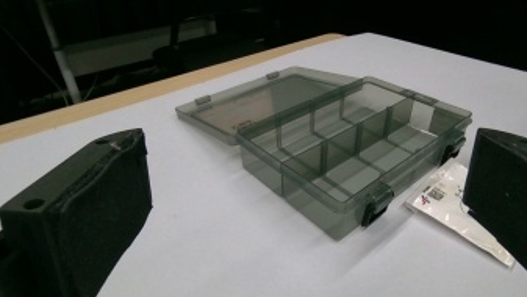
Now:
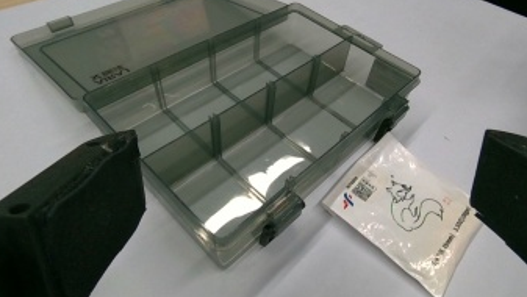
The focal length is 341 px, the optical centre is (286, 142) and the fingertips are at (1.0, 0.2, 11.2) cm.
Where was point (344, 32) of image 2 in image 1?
[408, 93]
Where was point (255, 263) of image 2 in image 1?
[360, 239]
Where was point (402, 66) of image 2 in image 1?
[456, 111]
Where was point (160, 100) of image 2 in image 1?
[278, 141]
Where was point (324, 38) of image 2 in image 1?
[392, 98]
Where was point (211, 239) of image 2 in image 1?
[335, 204]
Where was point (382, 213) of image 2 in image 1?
[454, 208]
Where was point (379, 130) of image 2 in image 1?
[443, 155]
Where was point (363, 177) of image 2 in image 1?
[435, 186]
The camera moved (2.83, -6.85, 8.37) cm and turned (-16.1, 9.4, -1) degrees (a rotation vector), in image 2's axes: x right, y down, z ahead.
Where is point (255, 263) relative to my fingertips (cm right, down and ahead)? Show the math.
In image 1: (360, 239)
Lens distortion: small
Corrected for the turn = (360, 239) rotated by (16.1, -9.4, 1) degrees = (300, 140)
Disparity in y = 140 − 263 = -123 px
Pixels from centre = 140 − 142 = -2 px
Depth = (focal length × move down − pixels from centre × move ahead) / disparity = (341 × (-6.85) − (-2) × 8.37) / (-123) = (-2335.85 − (-16.74)) / (-123) = -2319.11 / (-123) = 18.9 cm
Right of the camera = (x − centre x) × depth / focal length = (255 − 286) × 18.9 / 341 = -1.7 cm
Down from the camera = (y − centre y) × depth / focal length = (263 − 142) × 18.9 / 341 = 6.7 cm
Offset = (right, down, depth) − fingertips = (-1.7, 6.7, 18.9) − (1.0, 0.2, 11.2) = (-2.7, 6.5, 7.7) cm
Would the fingertips close on that exact spot? no
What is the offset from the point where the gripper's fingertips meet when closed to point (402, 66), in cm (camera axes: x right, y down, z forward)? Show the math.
In image 1: (456, 111)
Lens distortion: small
Corrected for the turn = (456, 111) rotated by (16.1, -9.4, 1) degrees = (400, 17)
Disparity in y = 17 − 66 = -49 px
Pixels from centre = 17 − 142 = -125 px
Depth = (focal length × move down − pixels from centre × move ahead) / disparity = (341 × (-6.85) − (-125) × 8.37) / (-49) = (-2335.85 − (-1046.25)) / (-49) = -1289.6 / (-49) = 26.3 cm
Right of the camera = (x − centre x) × depth / focal length = (402 − 286) × 26.3 / 341 = 8.9 cm
Down from the camera = (y − centre y) × depth / focal length = (66 − 142) × 26.3 / 341 = -5.9 cm
Offset = (right, down, depth) − fingertips = (8.9, -5.9, 26.3) − (1.0, 0.2, 11.2) = (7.9, -6.1, 15.1) cm
Would the fingertips close on that exact spot? no
